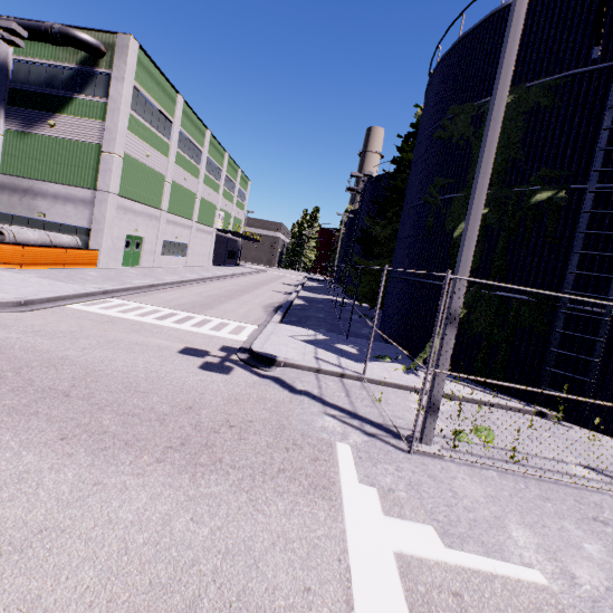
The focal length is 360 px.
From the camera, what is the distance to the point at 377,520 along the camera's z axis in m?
4.66

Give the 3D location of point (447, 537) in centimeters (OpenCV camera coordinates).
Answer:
(169, 278, 458)

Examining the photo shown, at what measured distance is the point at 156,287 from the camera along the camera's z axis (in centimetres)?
1997

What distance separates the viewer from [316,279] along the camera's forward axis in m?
62.6

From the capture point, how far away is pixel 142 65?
2338 centimetres

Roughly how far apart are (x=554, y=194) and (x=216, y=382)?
9904 mm

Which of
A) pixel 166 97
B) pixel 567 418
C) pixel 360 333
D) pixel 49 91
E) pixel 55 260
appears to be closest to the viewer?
pixel 567 418

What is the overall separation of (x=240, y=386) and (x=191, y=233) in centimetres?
3396

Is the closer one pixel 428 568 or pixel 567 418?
pixel 428 568

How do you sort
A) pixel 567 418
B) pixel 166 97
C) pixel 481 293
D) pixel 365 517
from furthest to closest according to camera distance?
1. pixel 166 97
2. pixel 481 293
3. pixel 567 418
4. pixel 365 517

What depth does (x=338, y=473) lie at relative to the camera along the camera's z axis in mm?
5489

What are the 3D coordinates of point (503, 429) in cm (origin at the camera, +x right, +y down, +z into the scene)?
(434, 270, 831)

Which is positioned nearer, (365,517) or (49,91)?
(365,517)

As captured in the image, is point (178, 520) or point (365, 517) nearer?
point (178, 520)

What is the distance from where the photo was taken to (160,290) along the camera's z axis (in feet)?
63.8

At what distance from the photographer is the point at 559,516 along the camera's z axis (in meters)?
5.37

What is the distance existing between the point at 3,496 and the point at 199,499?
6.69 ft

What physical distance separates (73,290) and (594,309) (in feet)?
55.8

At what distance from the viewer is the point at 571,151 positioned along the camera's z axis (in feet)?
31.7

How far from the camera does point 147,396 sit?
669 centimetres

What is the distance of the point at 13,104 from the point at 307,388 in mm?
28297

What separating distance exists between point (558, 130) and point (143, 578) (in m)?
12.9

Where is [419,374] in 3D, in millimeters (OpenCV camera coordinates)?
(3370, 2014, 11059)
